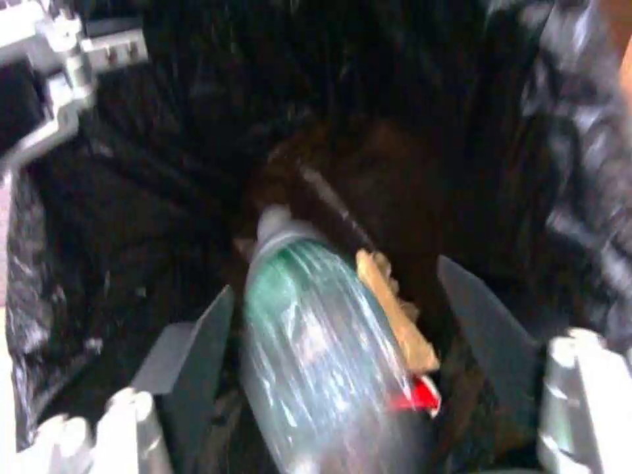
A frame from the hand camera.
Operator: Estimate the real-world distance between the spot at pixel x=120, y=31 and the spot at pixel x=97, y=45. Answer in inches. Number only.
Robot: 0.6
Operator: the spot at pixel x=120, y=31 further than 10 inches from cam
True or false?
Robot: False
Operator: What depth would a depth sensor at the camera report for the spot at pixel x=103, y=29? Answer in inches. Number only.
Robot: 7.2
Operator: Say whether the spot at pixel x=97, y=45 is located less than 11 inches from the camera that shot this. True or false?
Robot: True
